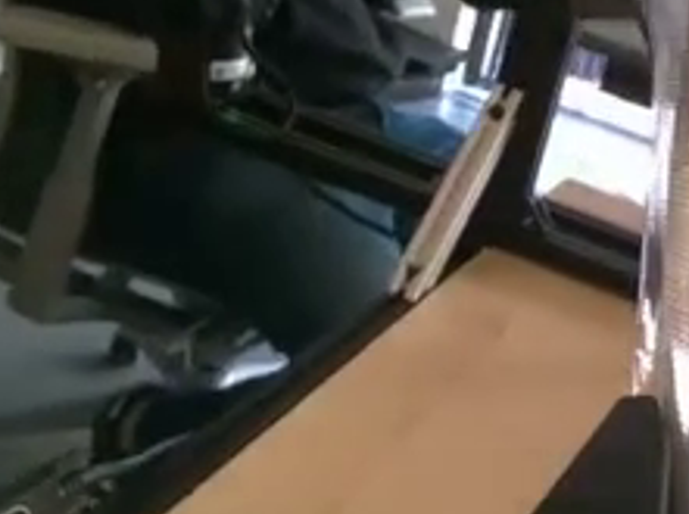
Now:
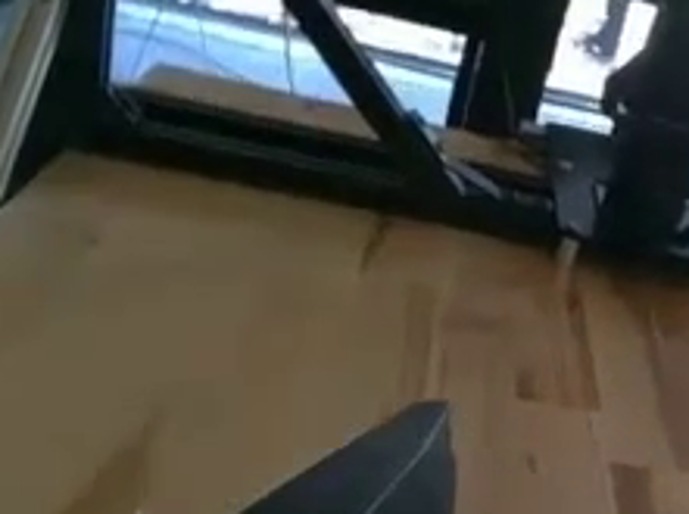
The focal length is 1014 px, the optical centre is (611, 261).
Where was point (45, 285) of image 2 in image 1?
[459, 366]
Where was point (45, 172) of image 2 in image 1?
[468, 265]
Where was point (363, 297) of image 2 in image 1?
out of view
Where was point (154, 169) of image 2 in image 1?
[555, 275]
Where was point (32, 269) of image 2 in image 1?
[451, 350]
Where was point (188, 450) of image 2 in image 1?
out of view
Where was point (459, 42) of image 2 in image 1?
out of view
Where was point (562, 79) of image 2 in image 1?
out of view
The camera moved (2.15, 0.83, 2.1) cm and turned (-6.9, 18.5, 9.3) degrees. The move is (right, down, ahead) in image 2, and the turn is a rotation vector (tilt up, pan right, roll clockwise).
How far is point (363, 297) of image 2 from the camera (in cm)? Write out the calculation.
Same point in image 1: out of view, so can't triangulate
Estimated depth ~ 52.9 cm
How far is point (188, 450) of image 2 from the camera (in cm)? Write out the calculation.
Same point in image 1: out of view, so can't triangulate
Estimated depth ~ 39.3 cm
